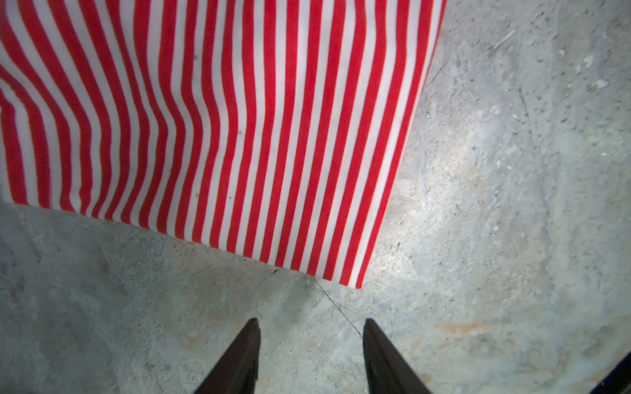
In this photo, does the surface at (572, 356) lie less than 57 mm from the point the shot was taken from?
No
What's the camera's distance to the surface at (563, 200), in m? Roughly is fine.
0.12 m
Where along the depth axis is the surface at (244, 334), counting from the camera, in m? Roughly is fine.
0.08 m
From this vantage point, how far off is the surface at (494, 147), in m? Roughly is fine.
0.12 m
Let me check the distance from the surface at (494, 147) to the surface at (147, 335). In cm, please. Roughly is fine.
24 cm
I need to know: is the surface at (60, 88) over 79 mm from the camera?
Yes
